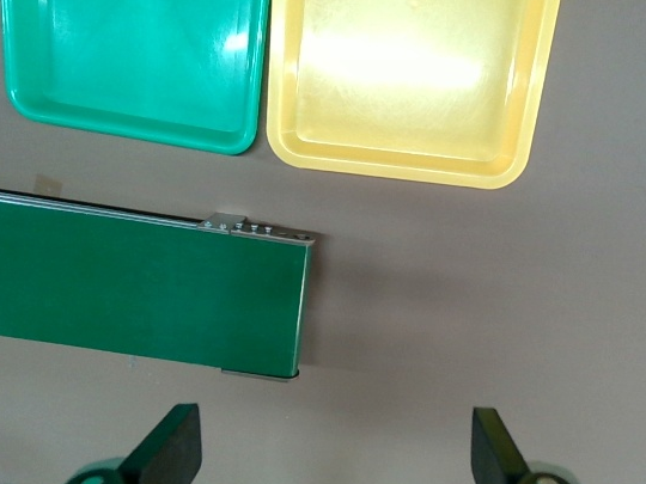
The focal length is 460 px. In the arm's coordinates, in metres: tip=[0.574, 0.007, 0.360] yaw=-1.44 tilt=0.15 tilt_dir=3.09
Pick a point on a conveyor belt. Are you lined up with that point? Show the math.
Conveyor belt: pixel (142, 286)
Going straight down, the gripper lands at: (366, 219)
Error right in the image ≈ -0.227 m
Error up in the image ≈ -0.053 m
Image right, in the arm's axes = (cos(yaw), sin(yaw)) = (cos(-1.44), sin(-1.44)) = (0.130, -0.991)
Image up, in the arm's axes = (-sin(yaw), cos(yaw)) = (0.991, 0.130)
Move = error right × image right + error up × image up = -0.227 × (0.130, -0.991) + (-0.053) × (0.991, 0.130) = (-0.082, 0.218) m
Target = tip + move = (0.574, 0.007) + (-0.082, 0.218) = (0.492, 0.225) m
Distance to move = √((-0.082)² + 0.218²) = 0.233 m
Lined up (within 0.02 m)? 0.233 ≥ 0.02, so no
